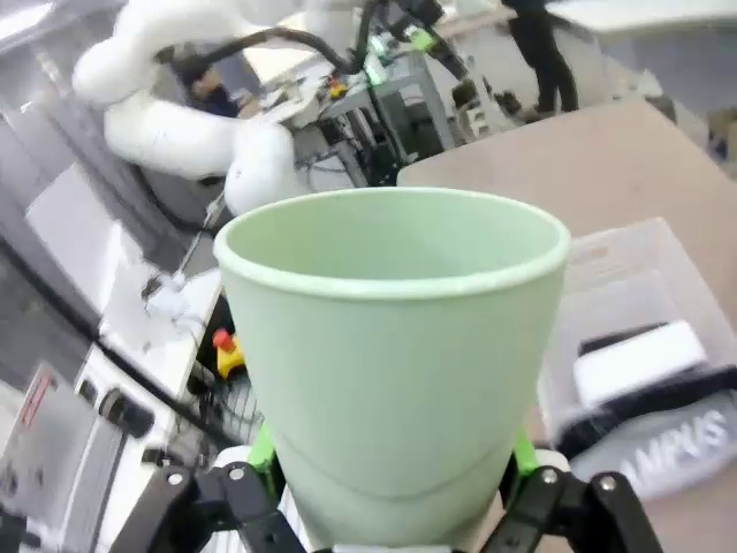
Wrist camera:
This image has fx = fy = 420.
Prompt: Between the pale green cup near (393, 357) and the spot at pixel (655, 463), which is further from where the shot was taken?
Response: The spot at pixel (655, 463)

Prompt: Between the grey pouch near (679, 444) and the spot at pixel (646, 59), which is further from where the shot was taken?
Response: The spot at pixel (646, 59)

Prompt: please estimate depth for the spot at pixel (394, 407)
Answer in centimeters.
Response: About 7 centimeters

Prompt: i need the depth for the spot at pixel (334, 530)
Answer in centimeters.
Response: About 10 centimeters

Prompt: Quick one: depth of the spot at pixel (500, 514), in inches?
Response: About 14 inches

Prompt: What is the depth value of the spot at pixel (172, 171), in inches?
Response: About 25 inches

